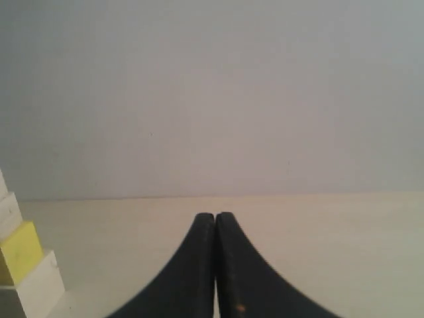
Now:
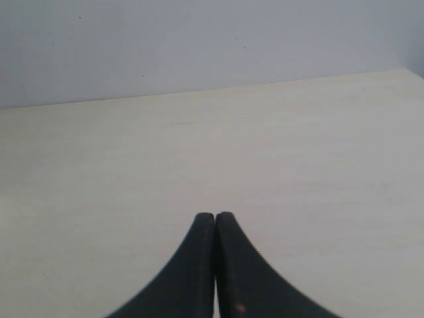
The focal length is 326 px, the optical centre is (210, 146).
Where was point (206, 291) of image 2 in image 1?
on the gripper
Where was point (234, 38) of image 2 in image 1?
[278, 152]
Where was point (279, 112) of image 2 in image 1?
[320, 225]
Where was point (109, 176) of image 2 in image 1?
hidden
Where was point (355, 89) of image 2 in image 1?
[394, 206]
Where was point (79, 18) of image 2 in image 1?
[150, 131]
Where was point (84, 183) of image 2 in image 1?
[141, 285]
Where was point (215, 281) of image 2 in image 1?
on the gripper
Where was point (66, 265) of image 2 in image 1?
out of view
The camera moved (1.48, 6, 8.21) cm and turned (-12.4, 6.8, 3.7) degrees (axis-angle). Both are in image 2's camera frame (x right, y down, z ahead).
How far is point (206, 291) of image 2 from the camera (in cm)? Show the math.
In image 1: it moves with the camera, so can't triangulate
Depth ≈ 7.1 cm
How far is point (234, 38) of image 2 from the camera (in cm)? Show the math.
In image 1: (278, 152)
Lens distortion: small
Corrected for the turn = (278, 152) rotated by (12.4, -6.8, -3.7) degrees = (237, 78)
Disparity in y = 78 - 38 = 40 px
Pixels from centre = 78 - 146 = -68 px
Depth = (focal length × move down - pixels from centre × move ahead) / disparity = (326 × 6 - (-68) × 8.21) / 40 = (1956 - (-558.28)) / 40 = 2514.28 / 40 = 62.9 cm
